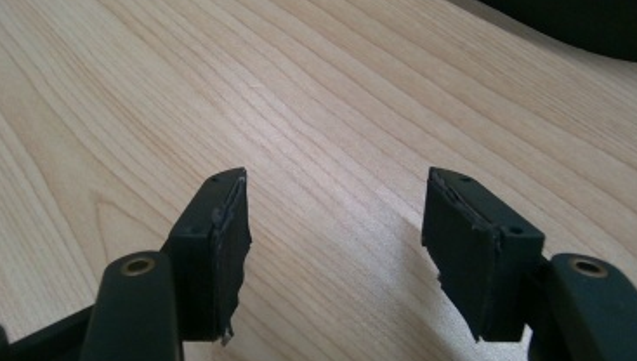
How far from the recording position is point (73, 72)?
0.541ft

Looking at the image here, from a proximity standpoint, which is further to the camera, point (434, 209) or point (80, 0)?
point (80, 0)

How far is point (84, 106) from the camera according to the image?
0.514 feet

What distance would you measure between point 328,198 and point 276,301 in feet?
0.125

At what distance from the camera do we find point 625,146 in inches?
5.14

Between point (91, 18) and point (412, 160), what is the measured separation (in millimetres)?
167

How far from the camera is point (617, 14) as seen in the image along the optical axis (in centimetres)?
13.1

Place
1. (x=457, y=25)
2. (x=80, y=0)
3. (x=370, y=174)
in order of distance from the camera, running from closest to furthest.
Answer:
(x=370, y=174), (x=457, y=25), (x=80, y=0)

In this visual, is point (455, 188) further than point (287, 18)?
No

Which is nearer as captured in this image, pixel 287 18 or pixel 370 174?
pixel 370 174

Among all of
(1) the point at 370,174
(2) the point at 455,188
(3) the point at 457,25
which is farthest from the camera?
(3) the point at 457,25

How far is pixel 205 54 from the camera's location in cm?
16.2

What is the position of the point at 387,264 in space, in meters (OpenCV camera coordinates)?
(0.022, 0.027, 0.121)

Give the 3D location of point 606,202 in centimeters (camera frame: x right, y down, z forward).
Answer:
(9.3, 0.7, 12.4)

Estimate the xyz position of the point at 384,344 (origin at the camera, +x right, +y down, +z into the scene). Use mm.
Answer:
(19, 48, 112)

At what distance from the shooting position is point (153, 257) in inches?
2.63

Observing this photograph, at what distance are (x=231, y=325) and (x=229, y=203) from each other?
0.181 ft

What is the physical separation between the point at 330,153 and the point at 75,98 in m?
0.115

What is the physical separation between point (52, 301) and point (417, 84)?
0.152 m

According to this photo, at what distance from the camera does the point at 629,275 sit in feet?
0.376

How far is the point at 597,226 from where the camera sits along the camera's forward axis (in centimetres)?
12.1

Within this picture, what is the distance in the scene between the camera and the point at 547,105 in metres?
0.139
